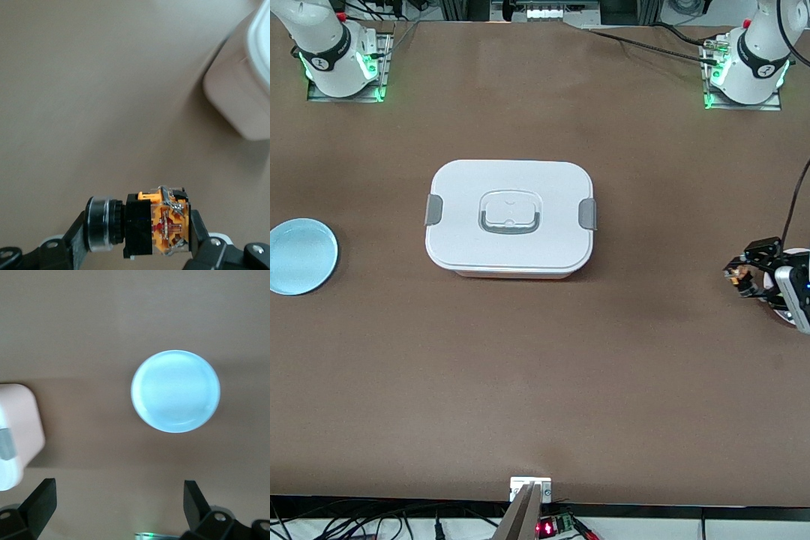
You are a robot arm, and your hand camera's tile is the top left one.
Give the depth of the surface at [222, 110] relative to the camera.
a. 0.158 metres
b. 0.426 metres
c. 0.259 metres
b
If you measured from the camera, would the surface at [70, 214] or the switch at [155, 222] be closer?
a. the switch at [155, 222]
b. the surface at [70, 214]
a
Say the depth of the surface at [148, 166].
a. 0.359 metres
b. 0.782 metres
a
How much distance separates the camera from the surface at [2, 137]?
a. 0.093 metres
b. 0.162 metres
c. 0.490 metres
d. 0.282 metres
d
